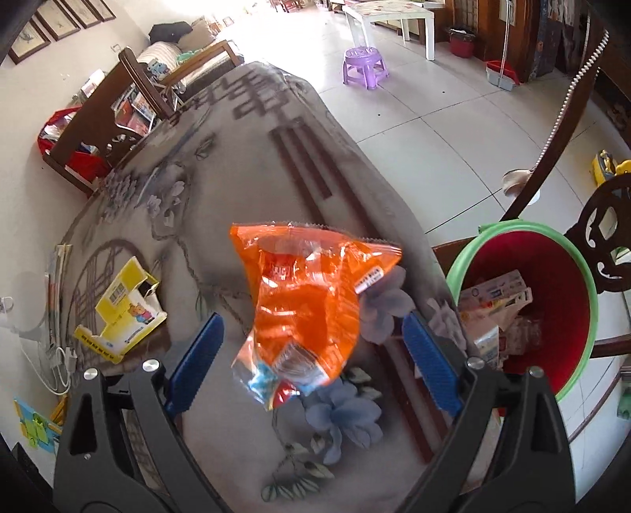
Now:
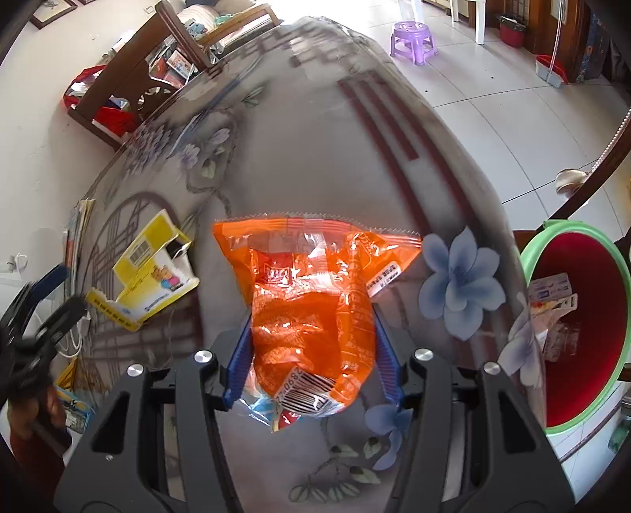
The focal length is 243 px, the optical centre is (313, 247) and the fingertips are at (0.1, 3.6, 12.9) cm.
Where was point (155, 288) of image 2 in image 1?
[132, 322]
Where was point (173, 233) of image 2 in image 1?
[143, 276]
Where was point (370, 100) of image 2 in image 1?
[295, 146]
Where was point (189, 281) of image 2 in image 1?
[158, 314]
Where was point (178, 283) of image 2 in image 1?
[150, 317]
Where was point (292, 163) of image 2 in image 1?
[233, 211]
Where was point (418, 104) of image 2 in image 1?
[336, 146]
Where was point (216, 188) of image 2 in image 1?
[176, 235]
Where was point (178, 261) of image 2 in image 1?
[149, 299]
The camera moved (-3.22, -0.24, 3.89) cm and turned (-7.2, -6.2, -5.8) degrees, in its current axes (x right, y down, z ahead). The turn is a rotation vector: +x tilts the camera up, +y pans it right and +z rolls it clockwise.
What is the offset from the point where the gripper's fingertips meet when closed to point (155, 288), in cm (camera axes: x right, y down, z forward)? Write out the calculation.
Match in image 1: (132, 322)
Lens distortion: too large to triangulate
Depth by eye: about 17.8 cm
Right of the camera: about -13.9 cm
Down from the camera: about 3.6 cm
Offset = (right, down, depth) - fingertips = (-13.9, 3.6, 17.8) - (0.1, 3.6, 12.9) = (-14.0, 0.0, 4.9) cm
Would closing now pinch that exact spot? no
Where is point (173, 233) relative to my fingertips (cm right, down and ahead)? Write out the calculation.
Match in image 1: (143, 276)
Lens distortion: too large to triangulate
Depth by eye: about 18.6 cm
Right of the camera: about -12.2 cm
Down from the camera: about -1.2 cm
Offset = (right, down, depth) - fingertips = (-12.2, -1.2, 18.6) - (0.1, 3.6, 12.9) = (-12.3, -4.8, 5.7) cm
Would closing now pinch that exact spot? no
